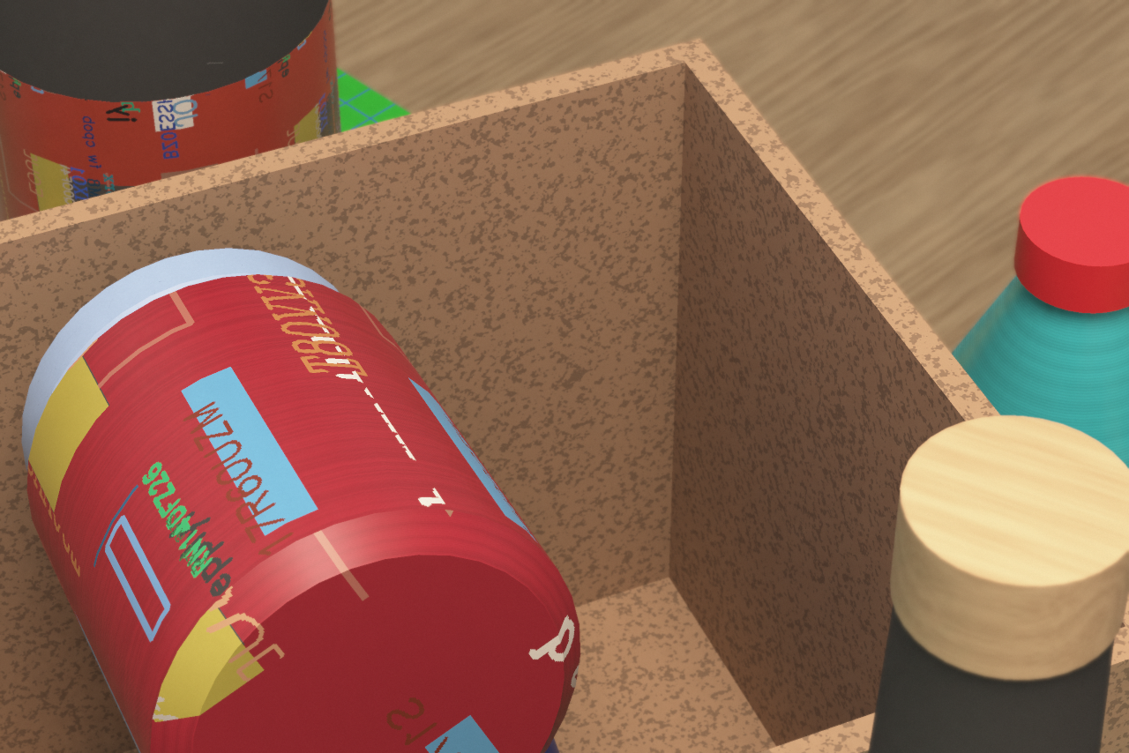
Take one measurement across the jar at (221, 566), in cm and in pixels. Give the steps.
Physical span: about 8.3 cm
Edge pixels: (83, 631), (472, 450)
Span in pixels = sqrt((472 - 83)^2 + (631 - 450)^2) = 429 px
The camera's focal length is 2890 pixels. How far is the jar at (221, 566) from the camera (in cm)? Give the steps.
Distance = focal length * physical span / span in pixels = 2890 * 8.3 / 429 = 55.9 cm
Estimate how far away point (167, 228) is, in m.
0.616
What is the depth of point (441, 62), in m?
1.999
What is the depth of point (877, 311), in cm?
58.5
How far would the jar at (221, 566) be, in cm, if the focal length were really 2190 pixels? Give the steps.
Distance = focal length * physical span / span in pixels = 2190 * 8.3 / 429 = 42.4 cm
